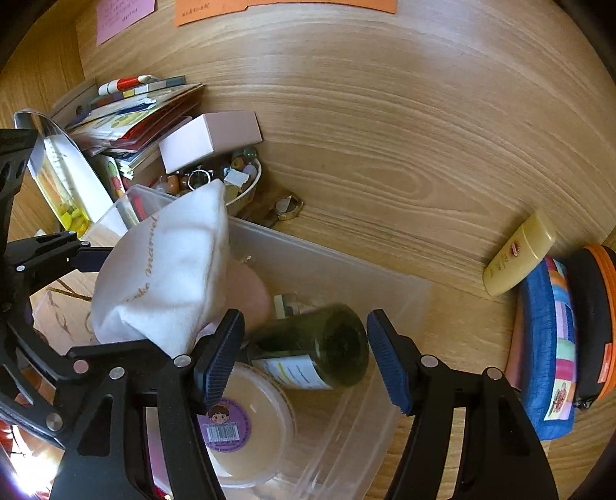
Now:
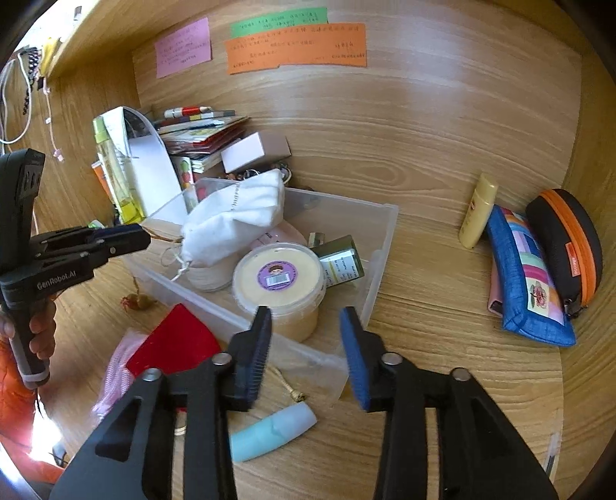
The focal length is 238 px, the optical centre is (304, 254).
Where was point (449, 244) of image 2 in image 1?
[471, 289]
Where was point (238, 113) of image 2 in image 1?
[190, 80]
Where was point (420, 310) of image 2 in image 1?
hidden
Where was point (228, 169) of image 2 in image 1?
[169, 169]
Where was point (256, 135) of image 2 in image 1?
[203, 120]
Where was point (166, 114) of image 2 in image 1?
[100, 90]
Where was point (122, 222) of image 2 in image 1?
[66, 229]
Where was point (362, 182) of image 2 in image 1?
[367, 188]
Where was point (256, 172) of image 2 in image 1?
[206, 174]
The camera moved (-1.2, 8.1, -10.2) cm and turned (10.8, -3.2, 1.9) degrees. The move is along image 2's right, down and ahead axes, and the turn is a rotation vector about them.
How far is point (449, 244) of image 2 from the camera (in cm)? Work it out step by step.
In image 1: (471, 289)
Lens distortion: too large to triangulate
Estimated depth ~ 28.4 cm
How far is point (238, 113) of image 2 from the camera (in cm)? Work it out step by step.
In image 1: (190, 80)
Lens distortion: too large to triangulate
Estimated depth ~ 32.2 cm
